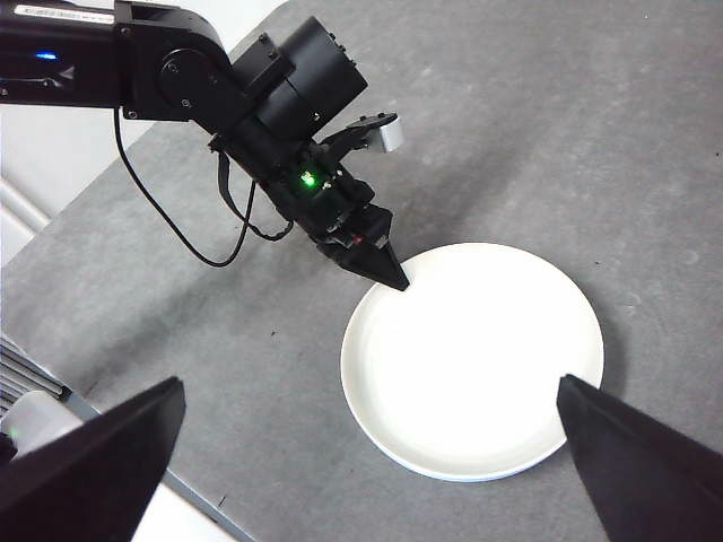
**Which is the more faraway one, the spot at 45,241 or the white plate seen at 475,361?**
The spot at 45,241

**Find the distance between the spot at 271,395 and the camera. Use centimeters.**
47.2 cm

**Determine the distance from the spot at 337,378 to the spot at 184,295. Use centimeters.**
23.0 cm

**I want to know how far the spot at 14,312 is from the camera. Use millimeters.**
659 mm

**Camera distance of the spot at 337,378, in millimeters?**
461 mm

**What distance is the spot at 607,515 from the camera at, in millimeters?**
102 mm

